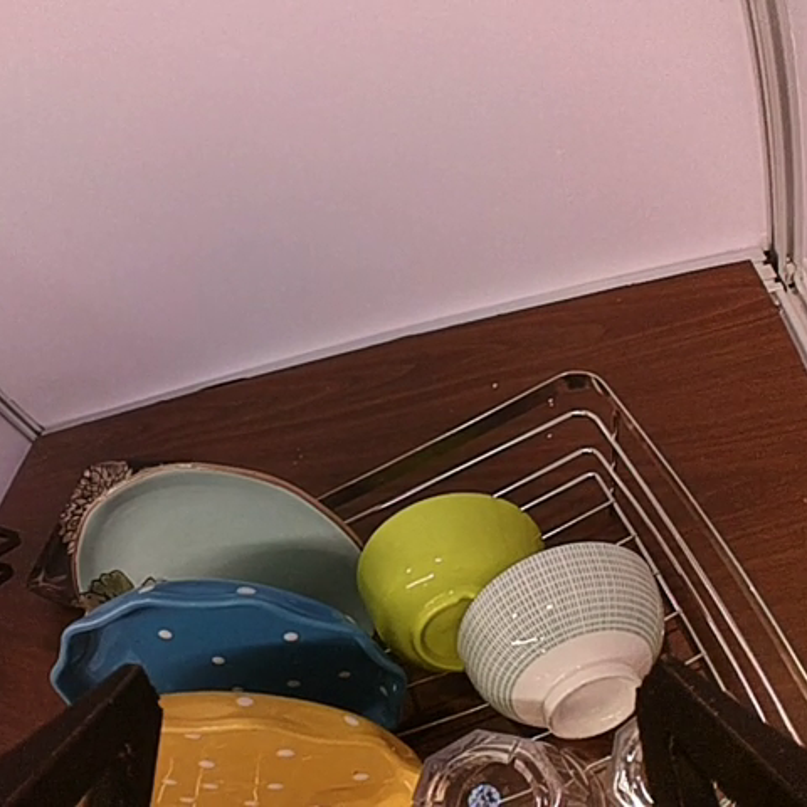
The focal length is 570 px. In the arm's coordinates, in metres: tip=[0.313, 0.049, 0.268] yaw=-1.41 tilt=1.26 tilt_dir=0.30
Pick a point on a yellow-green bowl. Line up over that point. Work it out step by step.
Yellow-green bowl: pixel (443, 564)
Going straight down, the gripper lands at: (552, 786)
Offset right in the picture: about -0.040 m
Offset up in the picture: about 0.117 m
Picture right, in the arm's axes = (cos(yaw), sin(yaw)) = (cos(-1.41), sin(-1.41)) = (0.160, -0.987)
Picture up, in the arm's axes = (-sin(yaw), cos(yaw)) = (0.987, 0.160)
Move = offset right * picture right + offset up * picture up = -0.040 * (0.160, -0.987) + 0.117 * (0.987, 0.160) = (0.109, 0.058) m
Goal = tip + move = (0.313, 0.049) + (0.109, 0.058) = (0.422, 0.107) m
Distance to move = sqrt(0.109^2 + 0.058^2) = 0.123 m
Lined up already (within 0.02 m)? 0.123 >= 0.02, so no
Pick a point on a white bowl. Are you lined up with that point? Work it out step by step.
White bowl: pixel (569, 631)
Going straight down, the gripper lands at: (552, 786)
Offset right in the picture: about 0.016 m
Offset up in the picture: about 0.068 m
Picture right, in the arm's axes = (cos(yaw), sin(yaw)) = (cos(-1.41), sin(-1.41)) = (0.160, -0.987)
Picture up, in the arm's axes = (-sin(yaw), cos(yaw)) = (0.987, 0.160)
Move = offset right * picture right + offset up * picture up = 0.016 * (0.160, -0.987) + 0.068 * (0.987, 0.160) = (0.070, -0.005) m
Goal = tip + move = (0.313, 0.049) + (0.070, -0.005) = (0.383, 0.044) m
Distance to move = sqrt(0.070^2 + (-0.005)^2) = 0.070 m
Lined up (within 0.02 m)? 0.070 >= 0.02, so no
